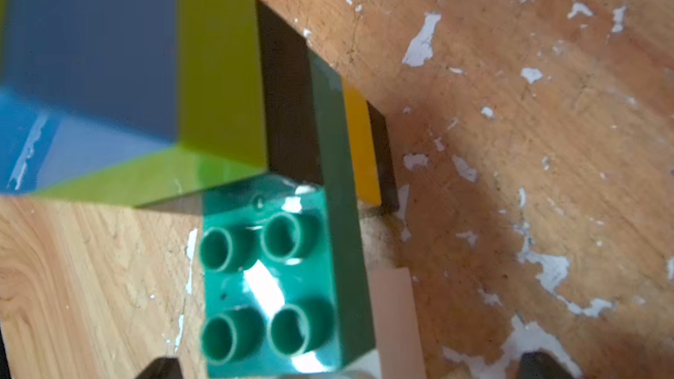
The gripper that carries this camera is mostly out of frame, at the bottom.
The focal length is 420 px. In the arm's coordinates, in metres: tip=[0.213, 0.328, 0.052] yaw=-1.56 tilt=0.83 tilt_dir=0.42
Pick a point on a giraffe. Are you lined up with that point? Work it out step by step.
Giraffe: pixel (276, 287)
Going straight down, the gripper lands at: (351, 377)
Error right in the image ≈ -0.006 m
Error up in the image ≈ 0.019 m
Image right, in the arm's axes = (cos(yaw), sin(yaw)) = (cos(-1.56), sin(-1.56)) = (0.011, -1.000)
Image up, in the arm's axes = (-sin(yaw), cos(yaw)) = (1.000, 0.011)
Move = error right * image right + error up * image up = -0.006 * (0.011, -1.000) + 0.019 * (1.000, 0.011) = (0.019, 0.006) m
Target = tip + move = (0.213, 0.328) + (0.019, 0.006) = (0.232, 0.334) m
Distance to move = sqrt(0.019^2 + 0.006^2) = 0.01992 m
Lined up (within 0.02 m)? 0.01992 < 0.02, so yes
